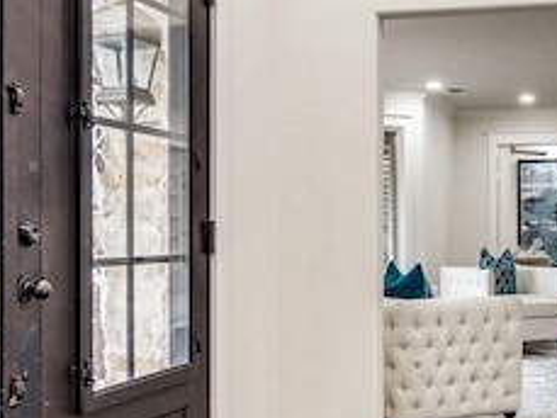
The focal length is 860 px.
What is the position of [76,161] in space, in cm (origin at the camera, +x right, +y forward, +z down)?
(-55, 250, -13)

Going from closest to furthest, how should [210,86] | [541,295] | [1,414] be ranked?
[1,414] < [210,86] < [541,295]

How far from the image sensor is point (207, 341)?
3.20 metres

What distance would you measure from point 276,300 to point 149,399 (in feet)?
3.33

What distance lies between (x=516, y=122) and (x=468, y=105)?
2.16ft

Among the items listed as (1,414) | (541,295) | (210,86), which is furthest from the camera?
(541,295)

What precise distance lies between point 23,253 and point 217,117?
3.79 ft

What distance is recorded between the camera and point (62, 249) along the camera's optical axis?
2.45 meters

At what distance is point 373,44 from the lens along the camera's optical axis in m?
3.62

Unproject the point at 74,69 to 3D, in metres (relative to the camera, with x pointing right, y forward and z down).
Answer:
(-0.56, 2.51, -0.39)

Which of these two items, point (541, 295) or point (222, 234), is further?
point (541, 295)

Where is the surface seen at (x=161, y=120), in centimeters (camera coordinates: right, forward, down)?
(-38, 297, -29)

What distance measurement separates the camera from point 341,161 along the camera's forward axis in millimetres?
3674

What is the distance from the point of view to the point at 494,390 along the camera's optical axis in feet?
15.1

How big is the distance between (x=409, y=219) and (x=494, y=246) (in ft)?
5.08

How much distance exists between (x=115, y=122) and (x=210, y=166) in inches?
23.5

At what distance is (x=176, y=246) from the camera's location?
304 centimetres

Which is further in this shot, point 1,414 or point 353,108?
point 353,108

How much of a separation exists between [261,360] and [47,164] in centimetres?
153

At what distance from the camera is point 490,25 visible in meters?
5.49

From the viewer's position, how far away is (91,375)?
2.53m

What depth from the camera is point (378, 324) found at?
3639 millimetres
